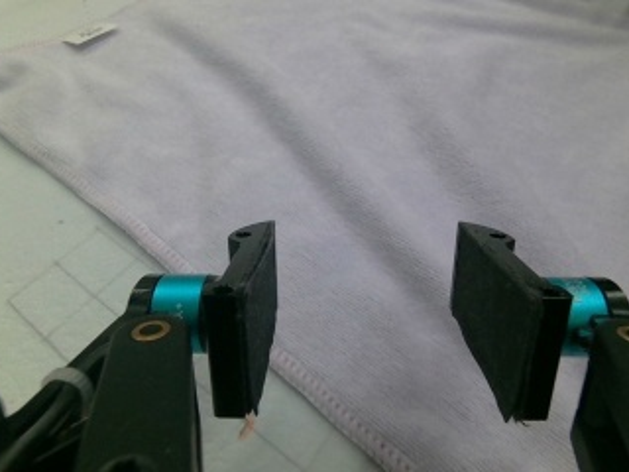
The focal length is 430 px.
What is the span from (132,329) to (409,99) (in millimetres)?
189

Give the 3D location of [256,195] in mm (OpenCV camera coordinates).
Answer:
(-25, -17, 182)

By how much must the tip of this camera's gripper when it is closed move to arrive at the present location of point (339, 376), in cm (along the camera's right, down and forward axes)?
(-0.4, 3.7, 2.2)

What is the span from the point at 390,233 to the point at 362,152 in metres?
0.05

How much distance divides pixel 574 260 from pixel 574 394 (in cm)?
5.6

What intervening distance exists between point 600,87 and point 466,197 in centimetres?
11.9

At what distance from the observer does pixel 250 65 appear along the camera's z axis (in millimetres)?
241

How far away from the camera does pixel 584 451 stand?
0.220 feet

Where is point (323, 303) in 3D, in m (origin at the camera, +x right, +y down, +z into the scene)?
(0.003, 0.024, 0.151)

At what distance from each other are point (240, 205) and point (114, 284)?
0.06 metres

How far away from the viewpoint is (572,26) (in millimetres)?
263

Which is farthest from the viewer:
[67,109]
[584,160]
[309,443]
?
[67,109]

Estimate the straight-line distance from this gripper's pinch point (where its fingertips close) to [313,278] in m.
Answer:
0.05

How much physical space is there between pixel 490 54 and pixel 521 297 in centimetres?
21.4

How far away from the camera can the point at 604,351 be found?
0.212 feet

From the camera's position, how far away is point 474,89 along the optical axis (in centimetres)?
22.3

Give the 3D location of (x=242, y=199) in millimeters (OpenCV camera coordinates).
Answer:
(-30, -15, 181)

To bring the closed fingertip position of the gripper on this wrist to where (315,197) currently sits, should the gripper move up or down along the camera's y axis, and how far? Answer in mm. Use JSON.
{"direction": "up", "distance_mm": 24}

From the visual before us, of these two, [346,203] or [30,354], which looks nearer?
[30,354]

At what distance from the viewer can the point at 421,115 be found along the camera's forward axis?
21.2 cm

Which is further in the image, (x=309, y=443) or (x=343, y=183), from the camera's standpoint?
(x=343, y=183)

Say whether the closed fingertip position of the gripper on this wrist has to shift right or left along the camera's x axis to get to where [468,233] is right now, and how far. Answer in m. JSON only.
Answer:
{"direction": "right", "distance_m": 0.024}

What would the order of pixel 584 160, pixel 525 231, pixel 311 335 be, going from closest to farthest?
pixel 311 335, pixel 525 231, pixel 584 160

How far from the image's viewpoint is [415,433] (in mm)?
125

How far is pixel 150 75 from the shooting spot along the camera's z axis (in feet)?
0.78

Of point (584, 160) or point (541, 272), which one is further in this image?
point (584, 160)

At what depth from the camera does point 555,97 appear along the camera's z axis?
0.22 metres
